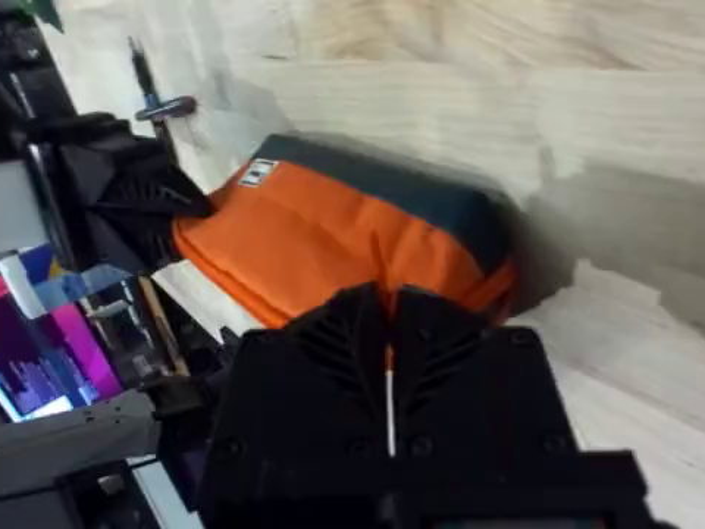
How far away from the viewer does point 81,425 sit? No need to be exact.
58 cm
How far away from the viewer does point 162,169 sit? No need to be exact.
34 cm
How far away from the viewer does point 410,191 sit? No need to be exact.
25 cm
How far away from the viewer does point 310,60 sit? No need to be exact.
31 cm
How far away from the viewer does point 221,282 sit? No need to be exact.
28 cm
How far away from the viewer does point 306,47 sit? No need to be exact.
31 cm
